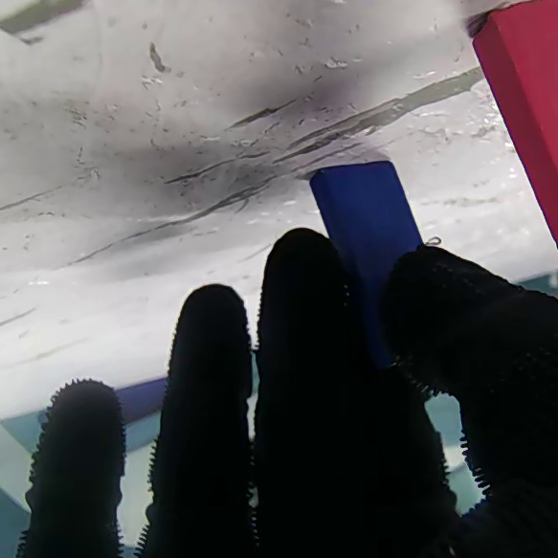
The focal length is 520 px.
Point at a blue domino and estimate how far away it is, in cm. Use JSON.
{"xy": [363, 211], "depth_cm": 10.5}
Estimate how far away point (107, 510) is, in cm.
11.9
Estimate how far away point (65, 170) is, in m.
0.073
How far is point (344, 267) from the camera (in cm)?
10.7
